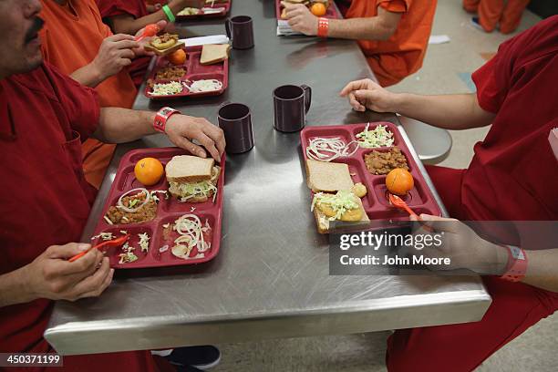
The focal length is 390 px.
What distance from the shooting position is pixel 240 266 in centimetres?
98

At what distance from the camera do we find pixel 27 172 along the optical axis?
3.32ft

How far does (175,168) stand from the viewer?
115 cm

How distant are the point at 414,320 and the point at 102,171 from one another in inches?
50.9

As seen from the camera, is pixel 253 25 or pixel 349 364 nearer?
pixel 349 364

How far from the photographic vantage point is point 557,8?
4289 millimetres

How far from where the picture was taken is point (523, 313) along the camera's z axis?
1.14 meters

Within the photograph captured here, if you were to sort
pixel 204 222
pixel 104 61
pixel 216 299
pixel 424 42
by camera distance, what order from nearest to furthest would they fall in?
pixel 216 299 → pixel 204 222 → pixel 104 61 → pixel 424 42

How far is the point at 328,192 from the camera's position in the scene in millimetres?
1100

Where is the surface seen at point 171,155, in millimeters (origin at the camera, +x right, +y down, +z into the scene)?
(-351, -100, 1275)

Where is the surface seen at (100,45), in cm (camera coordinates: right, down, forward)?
(-77, -61, 168)

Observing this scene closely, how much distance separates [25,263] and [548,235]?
1443 millimetres

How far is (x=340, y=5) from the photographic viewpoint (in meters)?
2.44

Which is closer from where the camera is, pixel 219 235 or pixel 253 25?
pixel 219 235

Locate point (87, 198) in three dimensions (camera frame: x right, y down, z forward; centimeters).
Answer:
(-63, 4, 129)

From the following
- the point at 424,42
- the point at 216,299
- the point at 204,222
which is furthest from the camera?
the point at 424,42

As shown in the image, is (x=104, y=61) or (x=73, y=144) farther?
(x=104, y=61)

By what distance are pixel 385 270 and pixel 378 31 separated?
53.9 inches

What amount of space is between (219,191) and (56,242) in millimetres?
474

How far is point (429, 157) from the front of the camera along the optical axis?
1968 mm

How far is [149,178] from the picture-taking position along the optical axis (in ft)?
3.83

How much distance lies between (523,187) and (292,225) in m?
0.69

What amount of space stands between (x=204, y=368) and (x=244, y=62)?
1.40 meters
